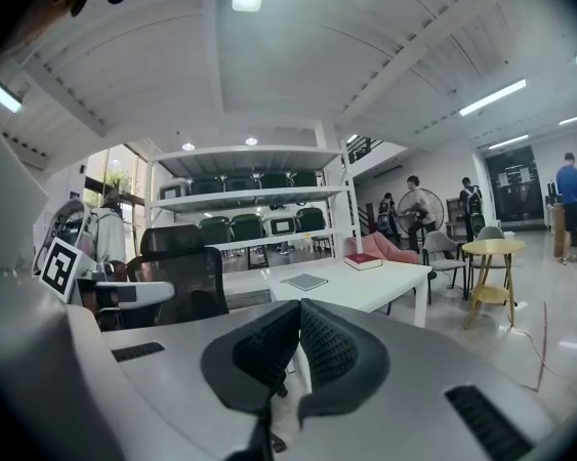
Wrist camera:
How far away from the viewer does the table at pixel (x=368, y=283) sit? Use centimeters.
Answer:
70.7
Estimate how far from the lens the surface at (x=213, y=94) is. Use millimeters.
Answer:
1313
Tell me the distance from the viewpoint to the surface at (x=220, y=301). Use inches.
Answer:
34.5
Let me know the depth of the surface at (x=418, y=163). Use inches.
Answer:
133.4
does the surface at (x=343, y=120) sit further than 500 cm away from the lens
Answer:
no
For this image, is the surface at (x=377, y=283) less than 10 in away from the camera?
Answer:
no
